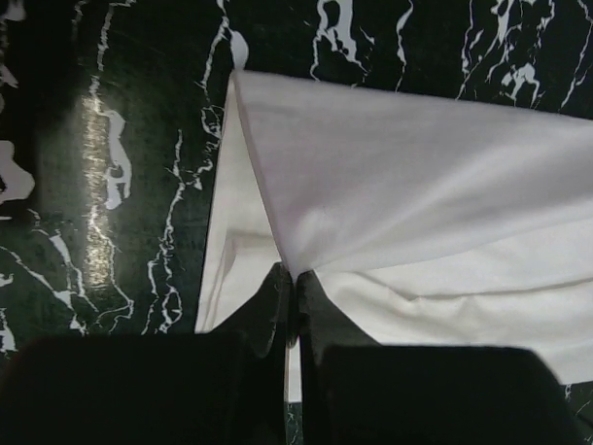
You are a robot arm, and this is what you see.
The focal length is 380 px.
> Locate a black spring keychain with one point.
I don't see the black spring keychain anywhere in the frame.
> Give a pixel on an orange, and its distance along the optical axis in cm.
I can't spot any orange.
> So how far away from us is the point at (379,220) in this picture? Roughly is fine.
23 centimeters.
